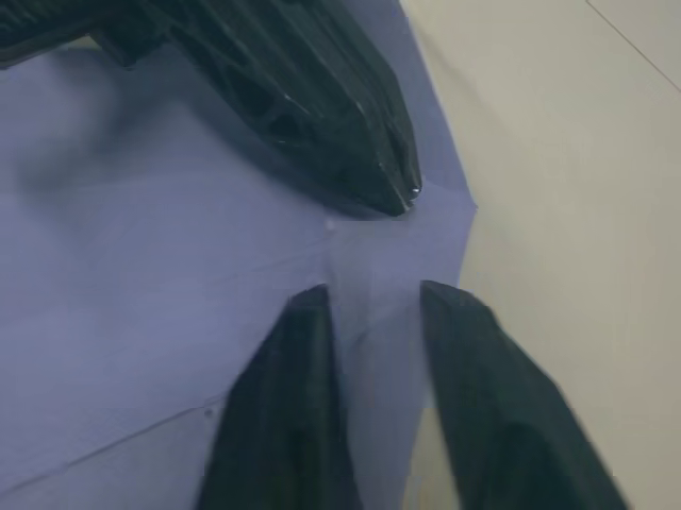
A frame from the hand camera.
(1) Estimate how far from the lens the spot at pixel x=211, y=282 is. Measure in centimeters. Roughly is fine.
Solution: ~10 cm
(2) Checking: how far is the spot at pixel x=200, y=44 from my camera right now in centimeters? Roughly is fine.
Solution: ~9 cm
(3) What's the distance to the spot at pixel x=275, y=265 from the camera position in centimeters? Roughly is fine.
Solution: ~10 cm
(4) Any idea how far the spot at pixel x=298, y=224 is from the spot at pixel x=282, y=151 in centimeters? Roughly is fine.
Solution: ~2 cm
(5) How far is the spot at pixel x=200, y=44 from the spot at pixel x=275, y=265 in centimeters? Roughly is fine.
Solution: ~5 cm
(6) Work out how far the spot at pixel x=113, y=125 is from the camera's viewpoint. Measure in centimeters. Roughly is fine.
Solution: ~11 cm
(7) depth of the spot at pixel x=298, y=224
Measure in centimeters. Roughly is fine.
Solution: ~11 cm
